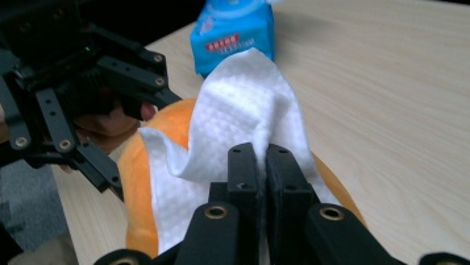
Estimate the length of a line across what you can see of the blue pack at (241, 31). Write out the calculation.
Real size ≈ 11.4 cm
Opposite edges: (191, 31), (273, 31)
Size in pixels = 273 - 191 = 82 px
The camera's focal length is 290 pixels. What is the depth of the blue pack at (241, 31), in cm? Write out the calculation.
Distance = focal length · real size / size in pixels = 290 · 11.4 / 82 = 40.3 cm
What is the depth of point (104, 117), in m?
0.212
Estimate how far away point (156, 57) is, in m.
0.195
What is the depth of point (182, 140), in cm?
12.3
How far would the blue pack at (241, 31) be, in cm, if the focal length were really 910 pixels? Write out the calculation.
Distance = focal length · real size / size in pixels = 910 · 11.4 / 82 = 126.5 cm
